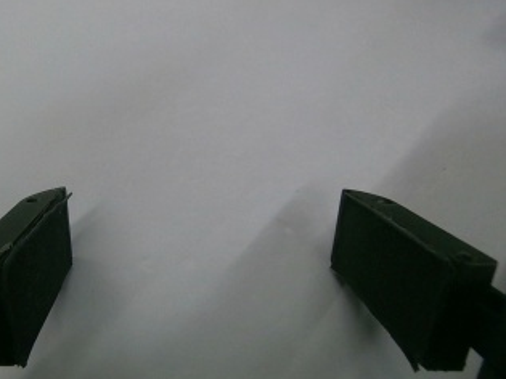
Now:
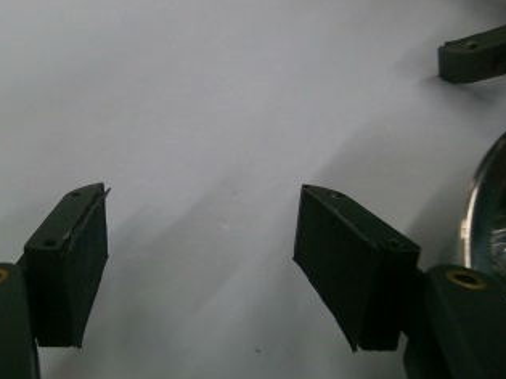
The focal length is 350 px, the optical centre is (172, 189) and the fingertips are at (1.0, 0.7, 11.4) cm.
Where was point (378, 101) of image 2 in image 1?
[466, 79]
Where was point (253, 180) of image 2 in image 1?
[317, 175]
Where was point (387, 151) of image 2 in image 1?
[486, 136]
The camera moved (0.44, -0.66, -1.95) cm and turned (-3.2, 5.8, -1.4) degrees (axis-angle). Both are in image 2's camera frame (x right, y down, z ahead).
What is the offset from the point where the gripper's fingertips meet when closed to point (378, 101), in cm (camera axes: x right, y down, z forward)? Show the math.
Match in image 1: (466, 79)
Lens distortion: small
With the camera's turn undone = (466, 79) rotated by (3.2, -5.8, 1.4) degrees = (417, 73)
Parallax in x = 417 - 378 = 39 px
Pixels from centre = 417 - 172 = 245 px
Depth = (focal length × move right - pixels from centre × move ahead) / parallax = (350 × 0.44 - 245 × (-1.95)) / 39 = (154 - (-477.75)) / 39 = 631.75 / 39 = 16.2 cm
Right of the camera = (x - centre x) × depth / focal length = (378 - 172) × 16.2 / 350 = 9.5 cm
Down from the camera = (y - centre y) × depth / focal length = (101 - 189) × 16.2 / 350 = -4.1 cm
From the fingertips = (right, down, depth) - fingertips = (9.5, -4.1, 16.2) - (1.0, 0.7, 11.4) = (8.5, -4.8, 4.8) cm
Between the fingers? no
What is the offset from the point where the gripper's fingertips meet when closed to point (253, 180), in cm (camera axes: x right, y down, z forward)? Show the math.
Match in image 1: (317, 175)
Lens distortion: small
With the camera's turn undone = (317, 175) rotated by (3.2, -5.8, 1.4) degrees = (278, 159)
Parallax in x = 278 - 253 = 25 px
Pixels from centre = 278 - 172 = 106 px
Depth = (focal length × move right - pixels from centre × move ahead) / parallax = (350 × 0.44 - 106 × (-1.95)) / 25 = (154 - (-206.7)) / 25 = 360.7 / 25 = 14.4 cm
Right of the camera = (x - centre x) × depth / focal length = (253 - 172) × 14.4 / 350 = 3.3 cm
Down from the camera = (y - centre y) × depth / focal length = (180 - 189) × 14.4 / 350 = -0.4 cm
From the fingertips = (right, down, depth) - fingertips = (3.3, -0.4, 14.4) - (1.0, 0.7, 11.4) = (2.3, -1.1, 3.0) cm
Between the fingers? no
